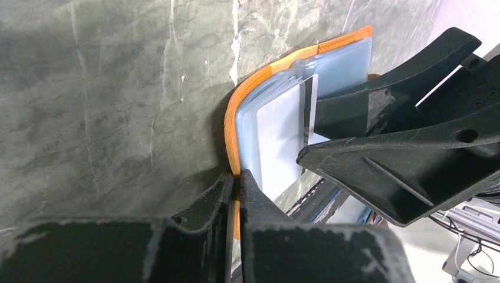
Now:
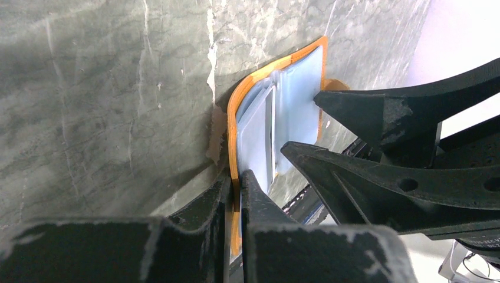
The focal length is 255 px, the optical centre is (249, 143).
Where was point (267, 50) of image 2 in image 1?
[289, 42]
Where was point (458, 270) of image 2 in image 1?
[462, 267]
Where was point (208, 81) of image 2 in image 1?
[231, 74]
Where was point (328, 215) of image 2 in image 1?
[336, 211]
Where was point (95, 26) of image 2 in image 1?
[120, 12]
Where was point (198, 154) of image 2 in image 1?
[218, 150]
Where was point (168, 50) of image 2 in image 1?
[193, 40]
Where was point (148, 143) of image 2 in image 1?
[169, 138]
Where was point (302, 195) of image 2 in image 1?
[313, 191]
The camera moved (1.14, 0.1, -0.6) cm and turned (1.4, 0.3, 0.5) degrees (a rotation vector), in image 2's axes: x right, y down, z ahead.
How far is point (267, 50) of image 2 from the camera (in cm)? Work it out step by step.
Match in image 1: (289, 42)
Lens distortion: small
Corrected for the turn = (289, 42) rotated by (-1.4, -0.3, -0.5) degrees = (286, 49)
Disparity in x = 286 - 267 = 19 px
Pixels from centre = 286 - 249 = 37 px
Depth = (focal length * move right - pixels from centre * move ahead) / disparity = (255 * 1.14 - 37 * (-0.6)) / 19 = (290.7 - (-22.2)) / 19 = 312.9 / 19 = 16.5 cm
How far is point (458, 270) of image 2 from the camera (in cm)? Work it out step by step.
Match in image 1: (462, 267)
Lens distortion: small
Corrected for the turn = (462, 267) rotated by (-1.4, -0.3, -0.5) degrees = (463, 272)
Disparity in x = 463 - 458 = 5 px, too small to triangulate
Depth: about 74.0 cm
